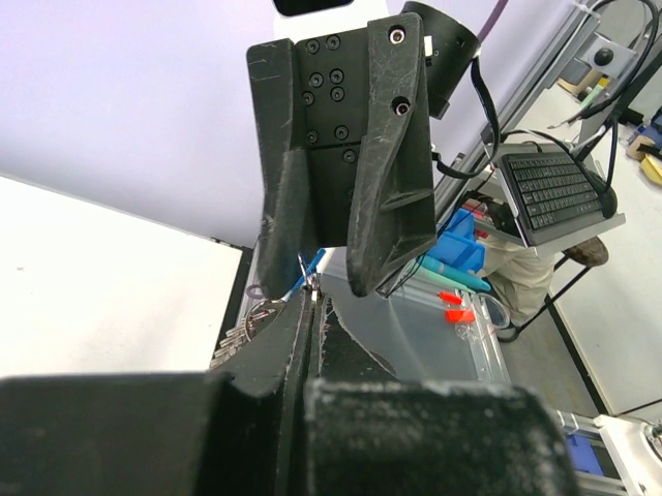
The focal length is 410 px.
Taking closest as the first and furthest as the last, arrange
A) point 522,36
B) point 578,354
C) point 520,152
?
point 522,36 < point 520,152 < point 578,354

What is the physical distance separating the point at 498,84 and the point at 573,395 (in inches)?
82.39

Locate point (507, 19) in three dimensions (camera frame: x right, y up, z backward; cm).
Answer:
(25.2, 32.9, -56.7)

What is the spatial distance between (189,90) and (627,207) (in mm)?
2574

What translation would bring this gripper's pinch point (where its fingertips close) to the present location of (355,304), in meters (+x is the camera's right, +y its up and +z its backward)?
(0.060, -0.090, -0.697)

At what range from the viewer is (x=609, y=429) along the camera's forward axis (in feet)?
2.674

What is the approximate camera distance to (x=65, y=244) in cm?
67.9

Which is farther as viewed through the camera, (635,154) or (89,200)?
(635,154)

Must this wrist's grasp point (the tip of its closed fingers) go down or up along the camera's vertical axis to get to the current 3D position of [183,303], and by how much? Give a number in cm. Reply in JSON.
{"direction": "down", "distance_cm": 6.9}

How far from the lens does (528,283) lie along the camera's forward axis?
1.571 m

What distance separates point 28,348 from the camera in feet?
1.790

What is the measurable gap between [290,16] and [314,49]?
2.4 cm

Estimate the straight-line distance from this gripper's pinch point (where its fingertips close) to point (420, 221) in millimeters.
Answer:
67

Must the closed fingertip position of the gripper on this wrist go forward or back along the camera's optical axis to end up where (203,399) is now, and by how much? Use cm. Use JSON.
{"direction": "back", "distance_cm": 11.5}

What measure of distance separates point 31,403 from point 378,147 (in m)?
0.140

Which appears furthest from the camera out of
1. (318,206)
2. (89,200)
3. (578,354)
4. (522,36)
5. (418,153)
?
(578,354)

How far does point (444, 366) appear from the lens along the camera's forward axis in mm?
826

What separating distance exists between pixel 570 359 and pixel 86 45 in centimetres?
265.3

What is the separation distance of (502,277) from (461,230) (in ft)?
2.027

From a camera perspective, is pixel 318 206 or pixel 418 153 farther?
pixel 318 206

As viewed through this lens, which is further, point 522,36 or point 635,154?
point 635,154

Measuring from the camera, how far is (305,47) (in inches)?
7.22

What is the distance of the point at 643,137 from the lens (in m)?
2.360

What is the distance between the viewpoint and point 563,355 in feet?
7.689

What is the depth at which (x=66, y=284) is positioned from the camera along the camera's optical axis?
24.79 inches

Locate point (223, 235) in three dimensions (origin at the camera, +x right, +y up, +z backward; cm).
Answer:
(-22.3, 3.7, -86.6)

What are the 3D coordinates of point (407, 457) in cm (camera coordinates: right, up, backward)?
(0.6, -1.5, -2.9)
